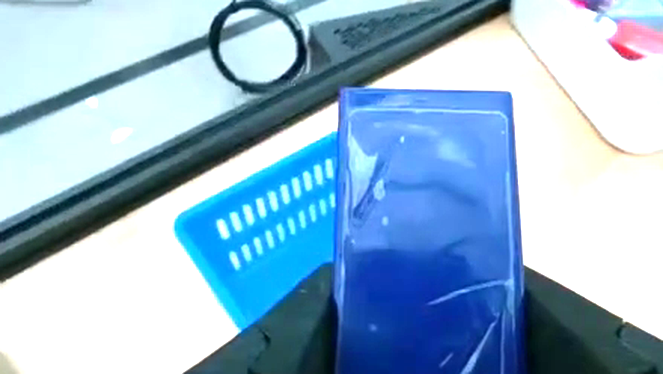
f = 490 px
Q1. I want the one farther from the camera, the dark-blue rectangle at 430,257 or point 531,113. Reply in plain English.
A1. The more distant is point 531,113.

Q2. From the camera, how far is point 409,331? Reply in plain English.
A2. Its depth is about 8.3 cm.

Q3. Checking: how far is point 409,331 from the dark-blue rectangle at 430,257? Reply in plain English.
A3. Straight line: 1.3 cm.

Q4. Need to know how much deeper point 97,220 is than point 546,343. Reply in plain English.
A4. I'd say 21.0 cm.

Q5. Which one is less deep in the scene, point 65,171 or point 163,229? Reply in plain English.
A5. Should be point 163,229.

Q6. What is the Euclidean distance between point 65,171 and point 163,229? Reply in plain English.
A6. Roughly 132.6 cm in a straight line.

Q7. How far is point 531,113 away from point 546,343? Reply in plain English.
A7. approx 30.9 cm

